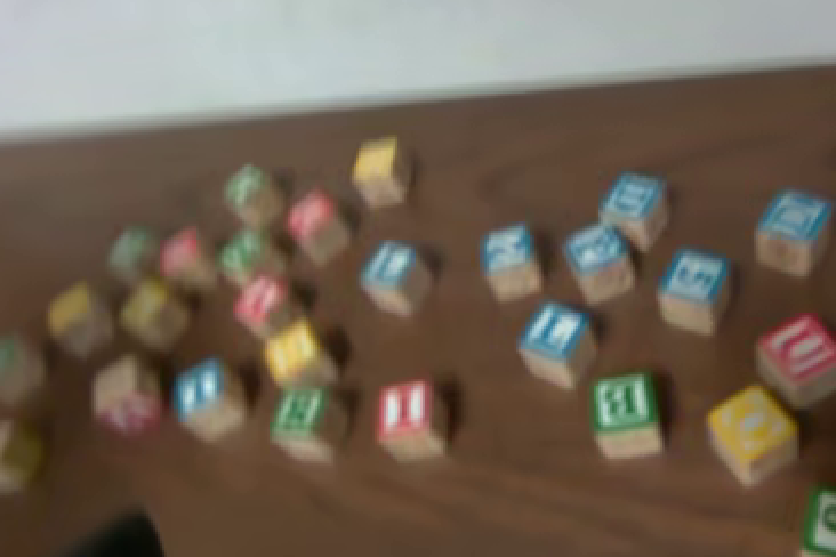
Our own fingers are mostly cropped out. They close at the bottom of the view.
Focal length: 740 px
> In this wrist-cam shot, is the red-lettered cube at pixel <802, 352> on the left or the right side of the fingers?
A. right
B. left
A
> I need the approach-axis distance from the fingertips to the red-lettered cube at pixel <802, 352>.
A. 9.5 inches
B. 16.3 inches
A
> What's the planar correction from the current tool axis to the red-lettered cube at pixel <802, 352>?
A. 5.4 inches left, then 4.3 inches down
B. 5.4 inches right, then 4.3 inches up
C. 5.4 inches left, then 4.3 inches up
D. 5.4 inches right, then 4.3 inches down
D
